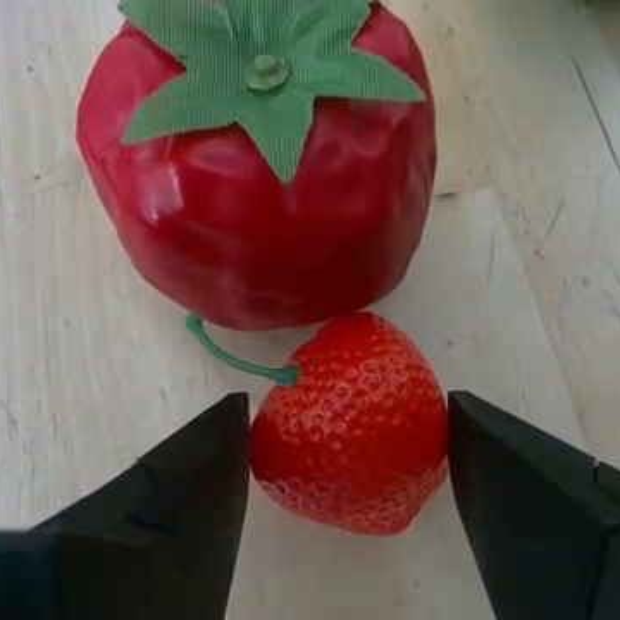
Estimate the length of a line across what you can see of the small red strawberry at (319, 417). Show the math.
True size ≈ 3.4 cm
Edges: (317, 332), (323, 522)
Size in pixels = √((323 - 317)² + (522 - 332)²) = 190 px
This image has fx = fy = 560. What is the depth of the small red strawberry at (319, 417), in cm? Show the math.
Distance = focal length · true size / size in pixels = 560 · 3.4 / 190 = 10.0 cm
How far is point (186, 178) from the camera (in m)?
0.080
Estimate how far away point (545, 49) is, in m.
0.158
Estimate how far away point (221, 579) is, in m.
0.081
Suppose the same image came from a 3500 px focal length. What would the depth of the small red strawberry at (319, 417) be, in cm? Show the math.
Distance = focal length · true size / size in pixels = 3500 · 3.4 / 190 = 62.6 cm
